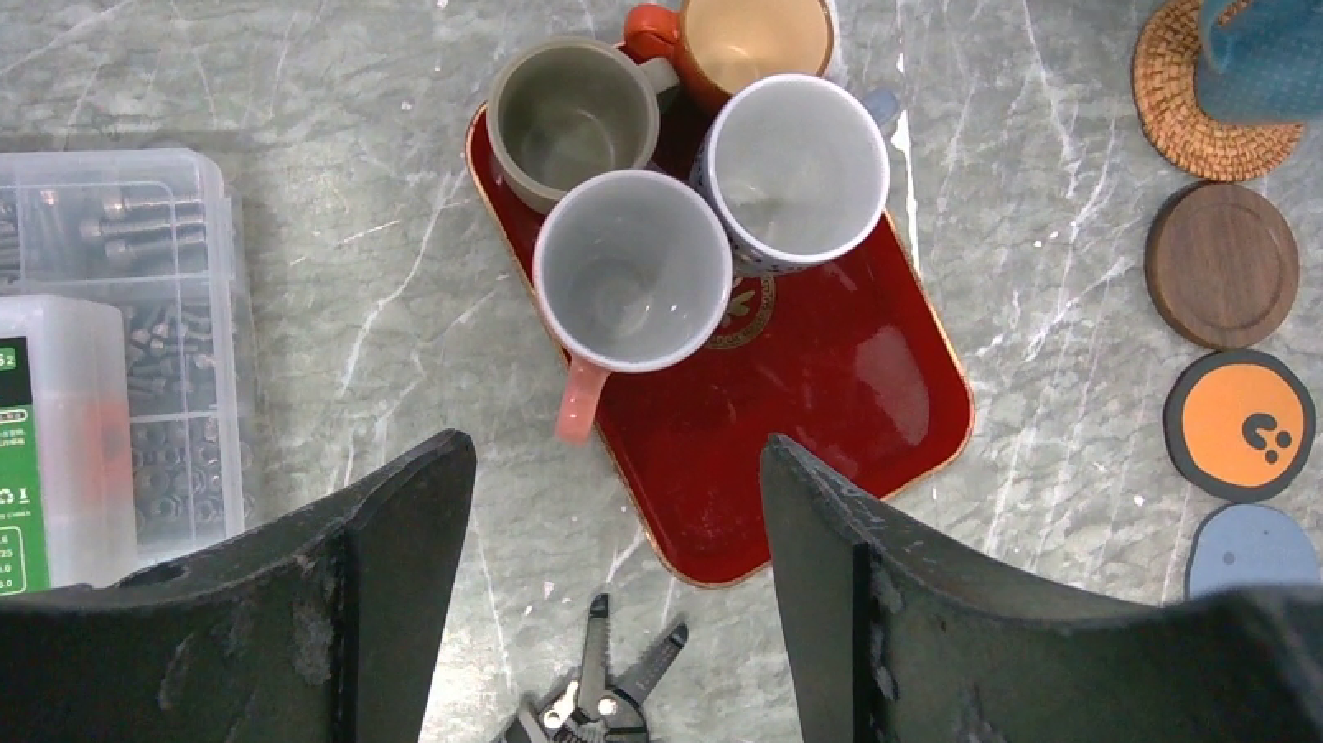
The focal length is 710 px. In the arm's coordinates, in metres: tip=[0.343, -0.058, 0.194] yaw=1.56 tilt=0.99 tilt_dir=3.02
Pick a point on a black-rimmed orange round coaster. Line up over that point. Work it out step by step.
Black-rimmed orange round coaster: pixel (1238, 412)
Going straight down, the gripper lands at: (575, 435)
Offset right in the image ~ 0.361 m
Offset up in the image ~ 0.013 m
Image right, in the arm's axes = (cos(yaw), sin(yaw)) = (cos(1.56), sin(1.56)) = (0.011, 1.000)
Image up, in the arm's axes = (-sin(yaw), cos(yaw)) = (-1.000, 0.011)
Move = offset right * image right + offset up * image up = 0.361 * (0.011, 1.000) + 0.013 * (-1.000, 0.011) = (-0.009, 0.361) m
Goal = tip + move = (0.343, -0.058) + (-0.009, 0.361) = (0.334, 0.303) m
Length of the move = sqrt((-0.009)**2 + 0.361**2) = 0.361 m
Lined up before the move (within 0.02 m)? 0.361 >= 0.02, so no
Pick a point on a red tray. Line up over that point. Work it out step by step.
Red tray: pixel (826, 368)
Going straight down, the gripper lands at: (575, 435)
Offset right in the image ~ 0.126 m
Offset up in the image ~ 0.032 m
Image right, in the arm's axes = (cos(yaw), sin(yaw)) = (cos(1.56), sin(1.56)) = (0.011, 1.000)
Image up, in the arm's axes = (-sin(yaw), cos(yaw)) = (-1.000, 0.011)
Move = offset right * image right + offset up * image up = 0.126 * (0.011, 1.000) + 0.032 * (-1.000, 0.011) = (-0.031, 0.126) m
Goal = tip + move = (0.343, -0.058) + (-0.031, 0.126) = (0.312, 0.068) m
Length of the move = sqrt((-0.031)**2 + 0.126**2) = 0.130 m
Lined up before the move (within 0.02 m)? 0.130 >= 0.02, so no
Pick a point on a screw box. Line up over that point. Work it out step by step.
Screw box: pixel (107, 224)
Going straight down, the gripper lands at: (575, 435)
Offset right in the image ~ -0.174 m
Offset up in the image ~ 0.076 m
Image right, in the arm's axes = (cos(yaw), sin(yaw)) = (cos(1.56), sin(1.56)) = (0.011, 1.000)
Image up, in the arm's axes = (-sin(yaw), cos(yaw)) = (-1.000, 0.011)
Move = offset right * image right + offset up * image up = -0.174 * (0.011, 1.000) + 0.076 * (-1.000, 0.011) = (-0.078, -0.173) m
Goal = tip + move = (0.343, -0.058) + (-0.078, -0.173) = (0.265, -0.231) m
Length of the move = sqrt((-0.078)**2 + (-0.173)**2) = 0.190 m
Lined up before the move (within 0.02 m)? 0.190 >= 0.02, so no
